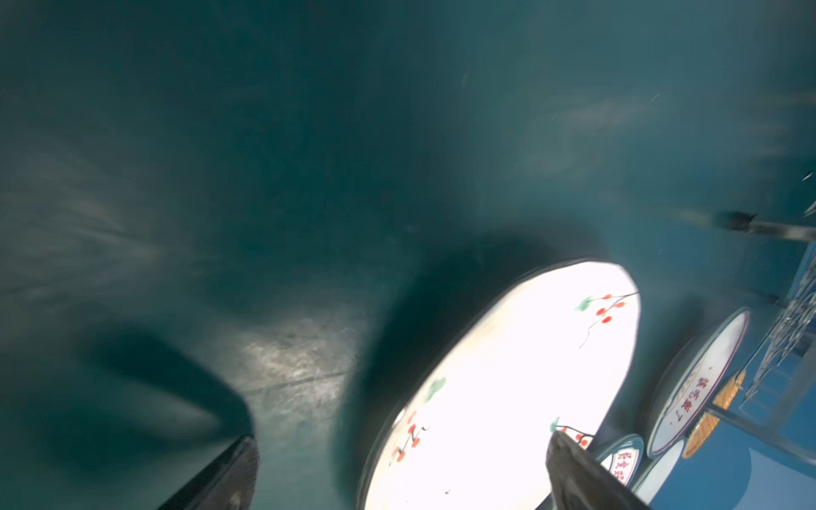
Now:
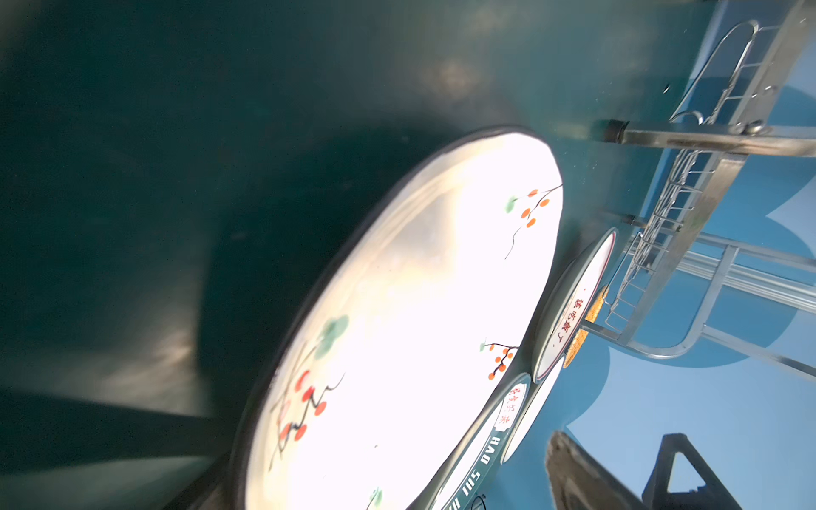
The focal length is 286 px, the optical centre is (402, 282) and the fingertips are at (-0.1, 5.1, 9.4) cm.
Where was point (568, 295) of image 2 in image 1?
[686, 371]
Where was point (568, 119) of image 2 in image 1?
[686, 208]
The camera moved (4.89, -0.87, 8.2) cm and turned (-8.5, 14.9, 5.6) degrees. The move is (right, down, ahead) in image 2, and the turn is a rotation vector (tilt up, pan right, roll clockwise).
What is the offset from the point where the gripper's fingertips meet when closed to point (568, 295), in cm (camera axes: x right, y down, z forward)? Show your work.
In image 1: (686, 371)
Lens distortion: small
Corrected for the turn = (686, 371) rotated by (8.5, -14.9, -5.6) degrees = (566, 295)
Parallax in x = 566 - 568 = -2 px, too small to triangulate
Estimated depth ~ 28.3 cm
Right of the camera = (x - centre x) * depth / focal length = (568 - 402) * 28.3 / 286 = 16.4 cm
Down from the camera = (y - centre y) * depth / focal length = (295 - 282) * 28.3 / 286 = 1.3 cm
Offset = (right, down, depth) - fingertips = (16.4, 1.3, 28.3) - (-0.1, 5.1, 9.4) = (16.5, -3.8, 18.9) cm
Between the fingers? no
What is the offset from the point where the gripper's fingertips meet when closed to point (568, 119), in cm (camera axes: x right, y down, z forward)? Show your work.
In image 1: (686, 208)
Lens distortion: small, but non-square pixels can throw off triangulation
Estimated depth ~ 16.7 cm
Right of the camera ~ 9.7 cm
Down from the camera ~ -8.9 cm
Offset = (right, down, depth) - fingertips = (9.7, -8.9, 16.7) - (-0.1, 5.1, 9.4) = (9.8, -14.0, 7.3) cm
Between the fingers? no
